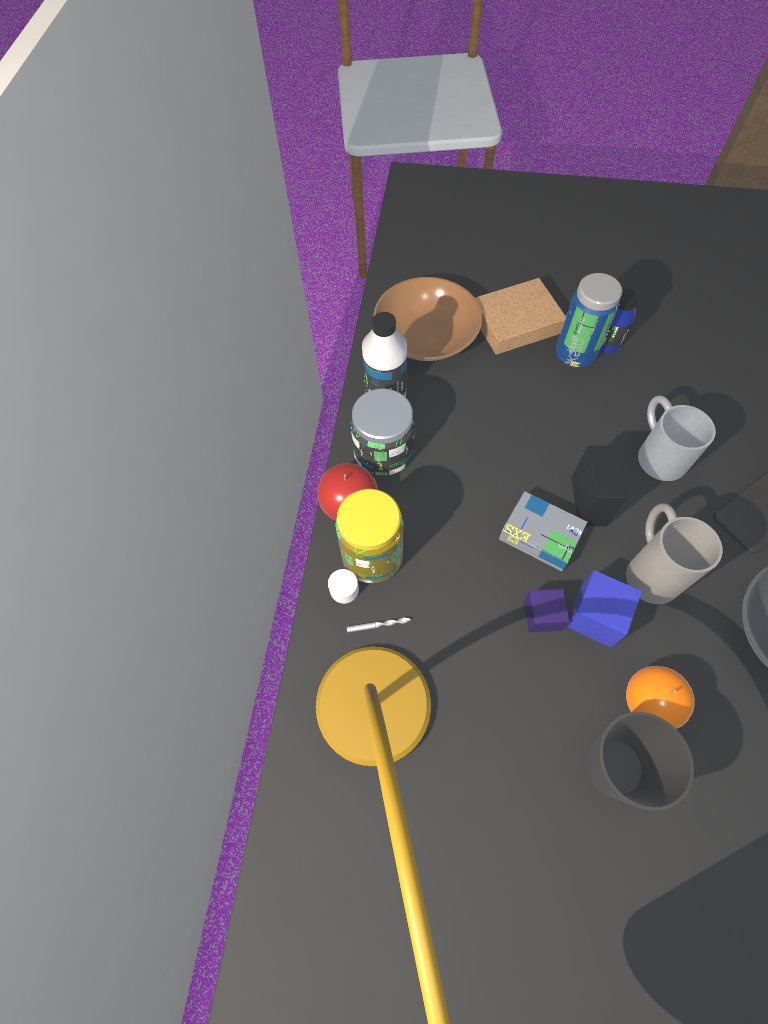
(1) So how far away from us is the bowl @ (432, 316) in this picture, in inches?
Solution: 38.0 inches.
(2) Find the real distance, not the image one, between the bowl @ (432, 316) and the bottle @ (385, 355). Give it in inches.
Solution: 8.4 inches.
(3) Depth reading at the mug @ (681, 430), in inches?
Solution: 32.6 inches.
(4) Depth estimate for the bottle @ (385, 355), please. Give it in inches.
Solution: 31.3 inches.
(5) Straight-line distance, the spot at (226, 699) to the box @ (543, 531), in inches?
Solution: 31.2 inches.
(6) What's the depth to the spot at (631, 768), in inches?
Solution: 26.4 inches.
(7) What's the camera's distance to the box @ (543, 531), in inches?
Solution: 30.4 inches.
